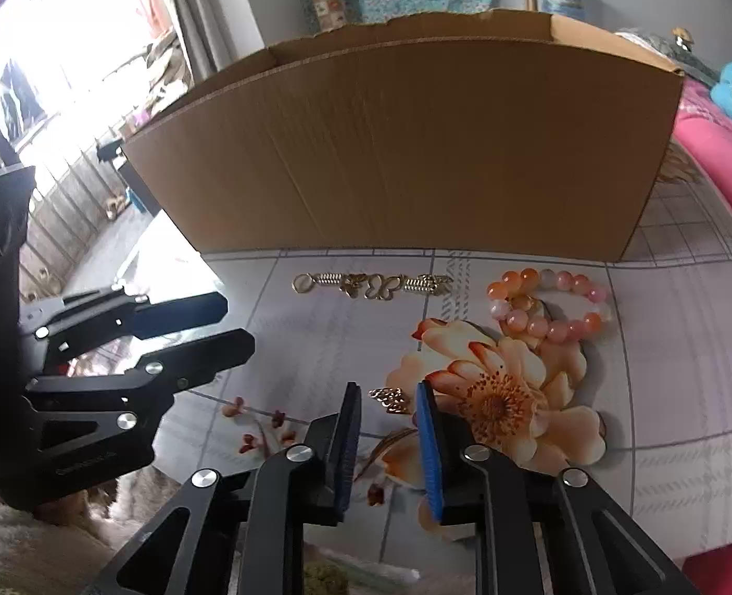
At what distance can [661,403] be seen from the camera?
0.299 feet

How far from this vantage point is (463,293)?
15.6 cm

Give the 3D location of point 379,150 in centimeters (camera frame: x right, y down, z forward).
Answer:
(0.5, -6.4, 12.9)

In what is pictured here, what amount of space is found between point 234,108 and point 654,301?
230mm

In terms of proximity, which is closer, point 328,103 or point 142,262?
point 328,103

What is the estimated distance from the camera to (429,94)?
100 mm

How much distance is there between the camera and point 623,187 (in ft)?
0.337

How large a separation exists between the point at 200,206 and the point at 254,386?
0.405 feet

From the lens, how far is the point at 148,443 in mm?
85

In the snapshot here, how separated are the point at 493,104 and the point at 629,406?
0.451 feet

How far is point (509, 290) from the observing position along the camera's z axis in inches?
5.68

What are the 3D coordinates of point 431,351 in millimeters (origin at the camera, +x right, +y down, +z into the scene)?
(30, 25, 143)

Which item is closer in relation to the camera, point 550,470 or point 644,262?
point 550,470

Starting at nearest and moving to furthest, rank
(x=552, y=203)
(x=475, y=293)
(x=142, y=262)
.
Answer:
(x=552, y=203)
(x=475, y=293)
(x=142, y=262)

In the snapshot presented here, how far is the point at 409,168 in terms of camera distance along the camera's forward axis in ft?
0.438

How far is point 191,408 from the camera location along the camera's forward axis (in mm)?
158

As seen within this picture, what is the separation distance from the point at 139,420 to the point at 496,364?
5.69 inches
